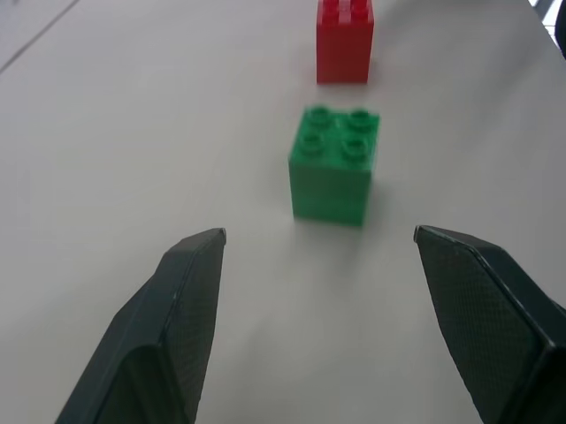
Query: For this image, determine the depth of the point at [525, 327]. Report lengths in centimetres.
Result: about 5.9 centimetres
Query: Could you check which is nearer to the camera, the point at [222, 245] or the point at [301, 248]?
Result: the point at [222, 245]
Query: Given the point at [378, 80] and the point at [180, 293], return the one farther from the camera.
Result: the point at [378, 80]
